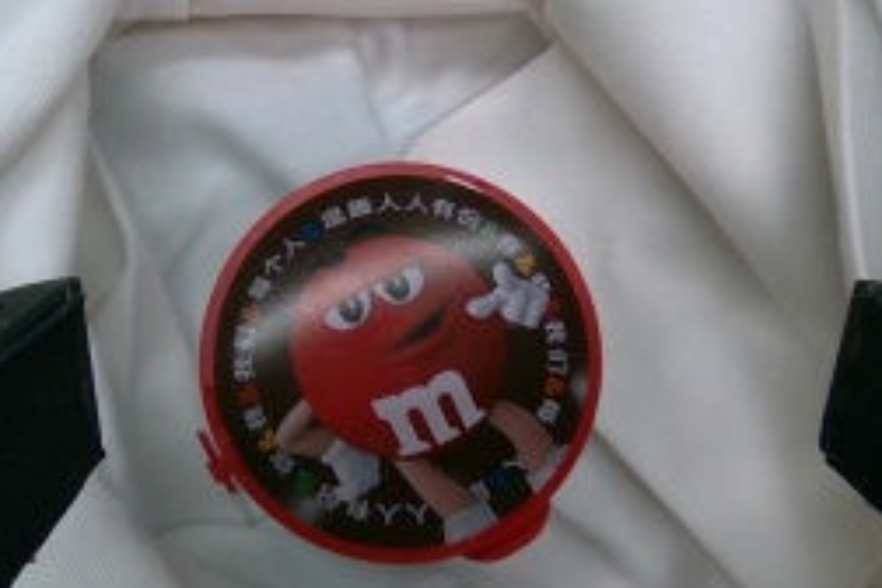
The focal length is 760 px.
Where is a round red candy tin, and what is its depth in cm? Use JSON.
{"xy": [400, 355], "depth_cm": 11.9}
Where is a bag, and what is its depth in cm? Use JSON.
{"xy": [26, 78], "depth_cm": 15.4}
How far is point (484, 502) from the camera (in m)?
0.117
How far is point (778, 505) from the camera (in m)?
0.168
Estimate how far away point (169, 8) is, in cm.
19.0
